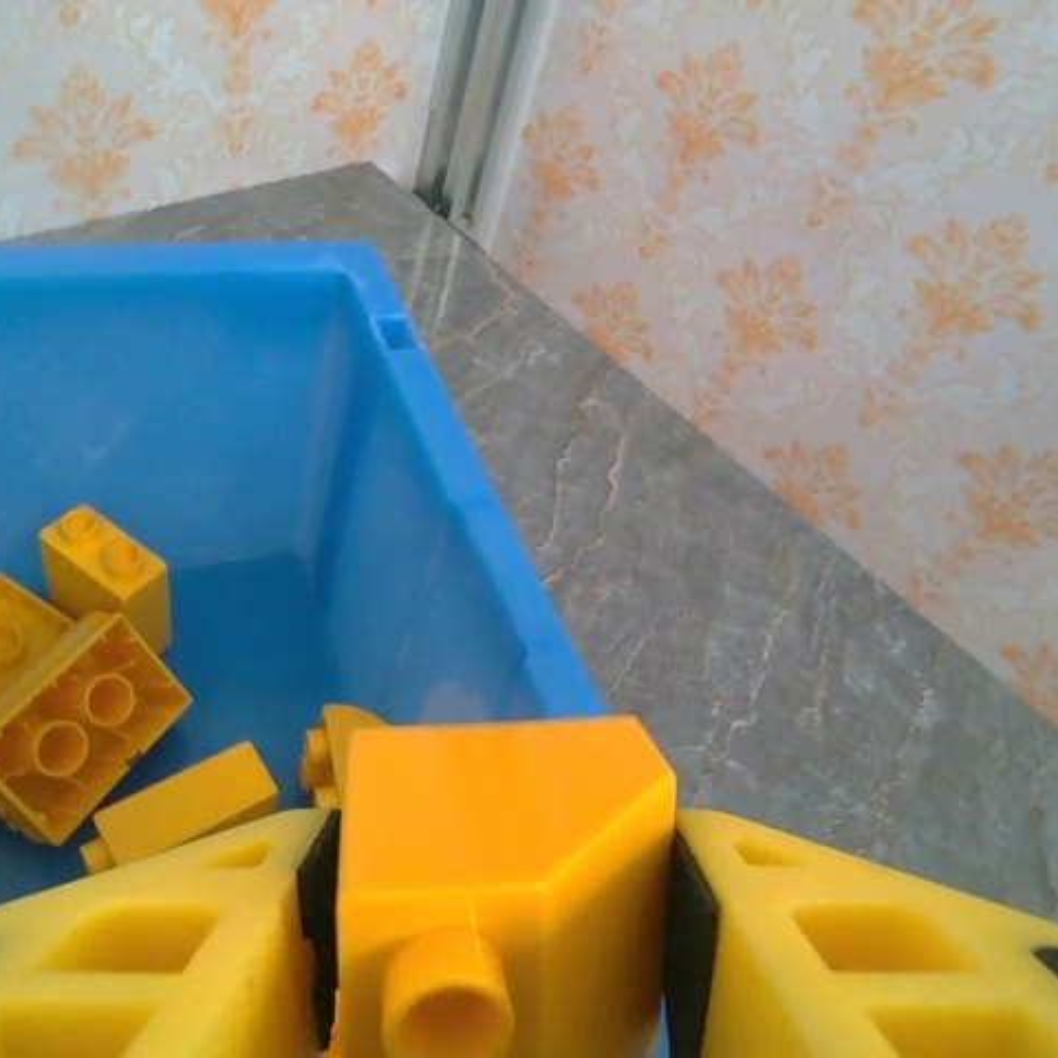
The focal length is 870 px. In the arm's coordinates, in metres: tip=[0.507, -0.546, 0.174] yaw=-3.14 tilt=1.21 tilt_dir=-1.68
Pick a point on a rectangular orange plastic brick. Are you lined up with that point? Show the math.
Rectangular orange plastic brick: at (38, 754)
Spot straight below the gripper: (500, 851)
Offset right in the picture ≈ -0.080 m
Offset up in the picture ≈ 0.059 m
Picture right, in the arm's axes = (cos(yaw), sin(yaw)) = (cos(-3.14), sin(-3.14)) = (-1.000, -0.002)
Picture up, in the arm's axes = (-sin(yaw), cos(yaw)) = (0.002, -1.000)
Move = offset right · picture right + offset up · picture up = -0.080 · (-1.000, -0.002) + 0.059 · (0.002, -1.000) = (0.080, -0.059) m
Goal = tip + move = (0.507, -0.546) + (0.080, -0.059) = (0.587, -0.605) m
Length of the move = √(0.080² + (-0.059)²) = 0.099 m
Lined up (within 0.02 m)? 0.099 ≥ 0.02, so no
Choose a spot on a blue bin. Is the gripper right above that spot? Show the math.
Blue bin: at (243, 402)
Spot straight below the gripper: (500, 851)
Offset right in the picture ≈ -0.052 m
Offset up in the picture ≈ 0.146 m
Picture right, in the arm's axes = (cos(yaw), sin(yaw)) = (cos(-3.14), sin(-3.14)) = (-1.000, -0.002)
Picture up, in the arm's axes = (-sin(yaw), cos(yaw)) = (0.002, -1.000)
Move = offset right · picture right + offset up · picture up = -0.052 · (-1.000, -0.002) + 0.146 · (0.002, -1.000) = (0.052, -0.146) m
Goal = tip + move = (0.507, -0.546) + (0.052, -0.146) = (0.559, -0.692) m
Length of the move = √(0.052² + (-0.146)²) = 0.155 m
Lined up (within 0.02 m)? 0.155 ≥ 0.02, so no
